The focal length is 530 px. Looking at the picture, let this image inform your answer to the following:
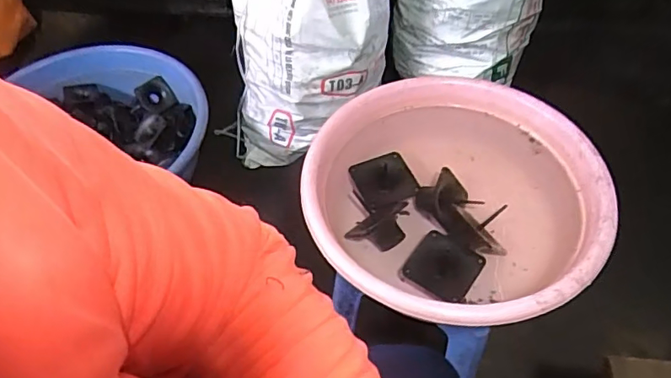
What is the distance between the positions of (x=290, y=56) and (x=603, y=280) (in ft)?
3.41

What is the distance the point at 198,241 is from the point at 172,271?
0.03 meters

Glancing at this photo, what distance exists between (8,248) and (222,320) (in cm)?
13.1

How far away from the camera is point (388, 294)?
0.65m

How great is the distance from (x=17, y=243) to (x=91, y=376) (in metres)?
0.05

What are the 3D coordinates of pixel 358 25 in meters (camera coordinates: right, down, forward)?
(0.055, -0.385, 1.252)

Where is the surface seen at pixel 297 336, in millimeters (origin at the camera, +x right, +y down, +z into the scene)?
(-19, 74, 269)

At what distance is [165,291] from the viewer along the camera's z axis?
0.769 ft

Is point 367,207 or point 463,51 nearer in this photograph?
point 367,207

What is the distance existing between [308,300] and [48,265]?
0.15 metres

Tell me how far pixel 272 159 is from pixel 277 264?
124.6 centimetres

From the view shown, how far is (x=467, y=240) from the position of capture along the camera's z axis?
2.536 ft

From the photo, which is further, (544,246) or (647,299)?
(647,299)

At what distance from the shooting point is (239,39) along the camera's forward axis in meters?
1.35

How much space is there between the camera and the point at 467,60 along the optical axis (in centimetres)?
147.0

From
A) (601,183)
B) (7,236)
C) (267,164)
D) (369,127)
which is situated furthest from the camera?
(267,164)

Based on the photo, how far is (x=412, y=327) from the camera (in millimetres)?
868

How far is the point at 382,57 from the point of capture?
1400mm

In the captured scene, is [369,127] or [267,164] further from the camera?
[267,164]

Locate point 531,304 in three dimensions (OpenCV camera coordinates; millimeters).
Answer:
(235, 138, 635)

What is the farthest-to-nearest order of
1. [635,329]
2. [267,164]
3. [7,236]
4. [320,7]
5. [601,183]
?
[267,164] → [635,329] → [320,7] → [601,183] → [7,236]

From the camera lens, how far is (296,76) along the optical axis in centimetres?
130.8

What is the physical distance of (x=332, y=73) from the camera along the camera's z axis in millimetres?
1312
